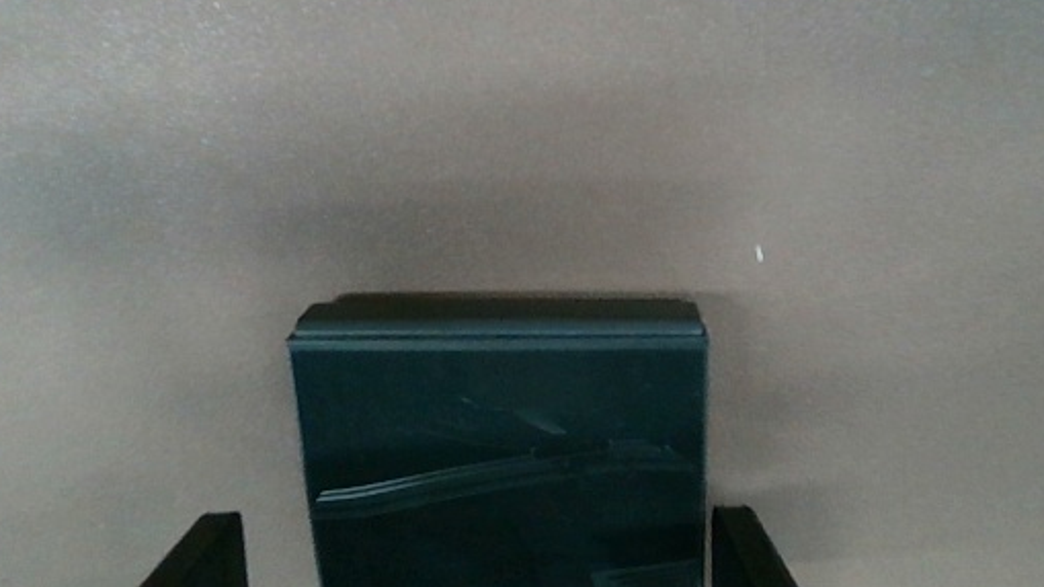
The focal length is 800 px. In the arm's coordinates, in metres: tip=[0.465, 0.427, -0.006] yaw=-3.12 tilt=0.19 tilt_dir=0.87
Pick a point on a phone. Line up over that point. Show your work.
Phone: pixel (497, 501)
Where the gripper would land: (479, 524)
Gap right in the picture ~ 0.007 m
Gap up in the picture ~ 0.020 m
Picture right, in the arm's axes = (cos(yaw), sin(yaw)) = (cos(-3.12), sin(-3.12)) = (-1.000, -0.022)
Picture up, in the arm's axes = (-sin(yaw), cos(yaw)) = (0.022, -1.000)
Move = gap right * picture right + gap up * picture up = 0.007 * (-1.000, -0.022) + 0.020 * (0.022, -1.000) = (-0.007, -0.020) m
Target = tip + move = (0.465, 0.427) + (-0.007, -0.020) = (0.458, 0.407) m
Distance to move = sqrt((-0.007)**2 + (-0.020)**2) = 0.021 m
Lined up to begin with (within 0.02 m)? 0.021 >= 0.02, so no
